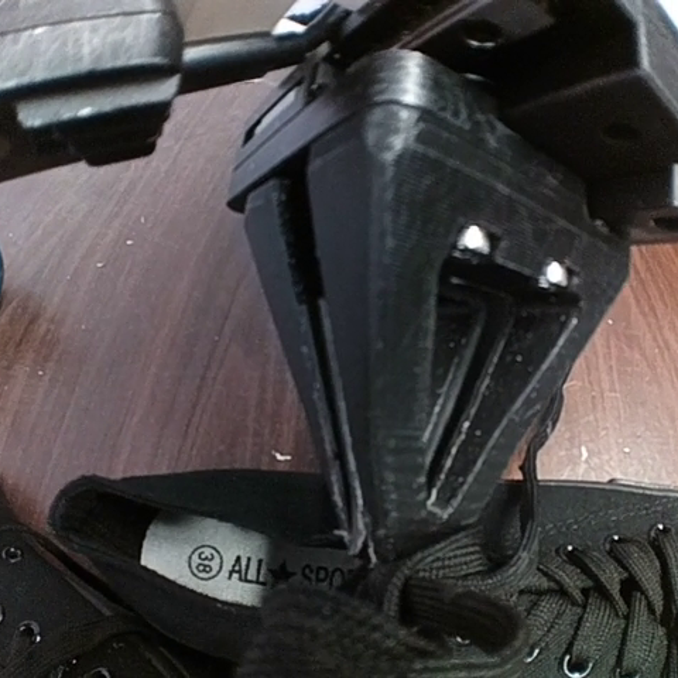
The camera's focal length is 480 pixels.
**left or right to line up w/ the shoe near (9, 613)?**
left

